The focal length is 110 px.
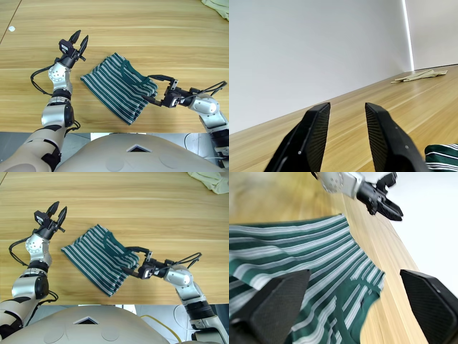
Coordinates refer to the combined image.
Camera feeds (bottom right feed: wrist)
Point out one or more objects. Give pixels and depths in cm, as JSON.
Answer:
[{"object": "striped T-shirt", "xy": [300, 243], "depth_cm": 22.2}]

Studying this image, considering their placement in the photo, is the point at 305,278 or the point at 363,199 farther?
the point at 363,199

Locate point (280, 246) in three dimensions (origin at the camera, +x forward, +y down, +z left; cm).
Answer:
(19.4, -3.1, 11.4)

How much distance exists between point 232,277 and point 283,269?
60mm

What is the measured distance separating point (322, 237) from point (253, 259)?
5.96 inches

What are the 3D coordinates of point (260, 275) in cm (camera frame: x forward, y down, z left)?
(14.4, 1.6, 11.2)

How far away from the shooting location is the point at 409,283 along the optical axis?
0.281ft

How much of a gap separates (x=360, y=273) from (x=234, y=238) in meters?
0.25

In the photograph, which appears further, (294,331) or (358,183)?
(358,183)

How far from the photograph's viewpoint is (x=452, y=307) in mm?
50

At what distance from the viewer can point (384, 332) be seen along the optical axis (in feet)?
0.77

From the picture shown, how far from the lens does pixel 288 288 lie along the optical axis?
0.07 meters

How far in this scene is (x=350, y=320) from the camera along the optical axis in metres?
0.20

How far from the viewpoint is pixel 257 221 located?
0.18 metres

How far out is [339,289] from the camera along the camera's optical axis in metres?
0.23

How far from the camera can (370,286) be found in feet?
0.95

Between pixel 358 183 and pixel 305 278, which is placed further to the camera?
pixel 358 183

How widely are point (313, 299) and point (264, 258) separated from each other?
0.10 m
